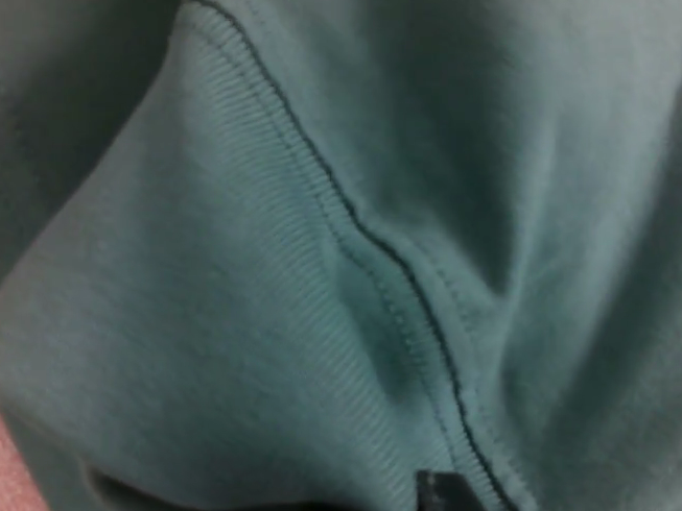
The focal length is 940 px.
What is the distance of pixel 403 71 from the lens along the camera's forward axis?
15.1 centimetres

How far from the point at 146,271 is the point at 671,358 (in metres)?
0.103

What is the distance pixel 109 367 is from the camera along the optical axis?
0.117 meters

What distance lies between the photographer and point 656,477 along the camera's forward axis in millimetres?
176

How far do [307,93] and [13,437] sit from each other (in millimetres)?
75

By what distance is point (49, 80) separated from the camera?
0.151 metres

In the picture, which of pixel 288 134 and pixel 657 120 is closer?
pixel 288 134

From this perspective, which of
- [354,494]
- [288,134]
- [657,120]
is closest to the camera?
[354,494]

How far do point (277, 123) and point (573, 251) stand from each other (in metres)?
0.057

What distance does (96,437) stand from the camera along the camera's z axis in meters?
0.116

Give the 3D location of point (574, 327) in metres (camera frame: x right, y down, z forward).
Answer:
(0.043, 0.013, 0.170)

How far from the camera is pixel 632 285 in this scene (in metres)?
0.170

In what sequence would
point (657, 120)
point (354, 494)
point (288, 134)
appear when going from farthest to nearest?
point (657, 120), point (288, 134), point (354, 494)

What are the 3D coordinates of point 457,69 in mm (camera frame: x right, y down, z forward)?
(19, -29, 150)

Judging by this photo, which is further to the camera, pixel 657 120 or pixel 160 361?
pixel 657 120

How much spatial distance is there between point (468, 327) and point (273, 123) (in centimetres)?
4.7

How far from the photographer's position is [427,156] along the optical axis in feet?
0.507

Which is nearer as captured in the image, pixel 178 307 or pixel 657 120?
pixel 178 307

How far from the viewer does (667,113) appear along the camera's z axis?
166 millimetres

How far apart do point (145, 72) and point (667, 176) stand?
91 mm

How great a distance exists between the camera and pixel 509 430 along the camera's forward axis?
16.7 cm

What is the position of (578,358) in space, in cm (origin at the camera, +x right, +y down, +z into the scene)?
(4.4, 1.9, 17.1)
